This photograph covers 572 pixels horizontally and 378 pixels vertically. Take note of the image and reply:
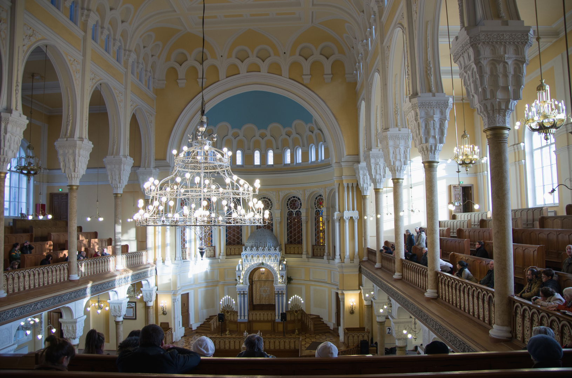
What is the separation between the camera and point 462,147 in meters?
11.7

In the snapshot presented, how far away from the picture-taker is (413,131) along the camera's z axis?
7316 mm

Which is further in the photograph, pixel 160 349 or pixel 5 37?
pixel 5 37

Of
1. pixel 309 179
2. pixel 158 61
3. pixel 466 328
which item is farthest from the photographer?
pixel 309 179

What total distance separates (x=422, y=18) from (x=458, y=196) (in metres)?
12.2

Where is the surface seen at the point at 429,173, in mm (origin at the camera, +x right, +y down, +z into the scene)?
(2742, -305, 7117)

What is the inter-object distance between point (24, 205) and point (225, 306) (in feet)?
34.3

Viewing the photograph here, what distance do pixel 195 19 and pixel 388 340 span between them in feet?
49.7

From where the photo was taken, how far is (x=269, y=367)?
9.41ft

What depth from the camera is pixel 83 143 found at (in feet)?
34.4

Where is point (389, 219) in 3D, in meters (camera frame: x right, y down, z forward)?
(4.75, 1.41, 17.08)

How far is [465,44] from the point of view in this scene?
4.55m

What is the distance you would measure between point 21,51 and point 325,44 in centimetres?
1150

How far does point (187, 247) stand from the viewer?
18.1m

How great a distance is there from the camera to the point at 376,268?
12695 mm

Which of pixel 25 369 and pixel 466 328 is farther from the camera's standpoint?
pixel 466 328

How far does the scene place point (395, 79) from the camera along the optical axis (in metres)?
9.75

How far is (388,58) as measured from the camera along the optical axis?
385 inches

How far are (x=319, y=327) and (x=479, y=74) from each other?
15.2 m

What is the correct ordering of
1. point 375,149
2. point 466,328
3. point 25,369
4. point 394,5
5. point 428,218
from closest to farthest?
point 25,369 < point 466,328 < point 428,218 < point 394,5 < point 375,149

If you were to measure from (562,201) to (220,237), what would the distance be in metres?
14.7

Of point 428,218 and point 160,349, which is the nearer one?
point 160,349

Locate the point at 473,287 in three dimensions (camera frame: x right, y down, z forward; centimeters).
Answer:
(262, 138, 521)
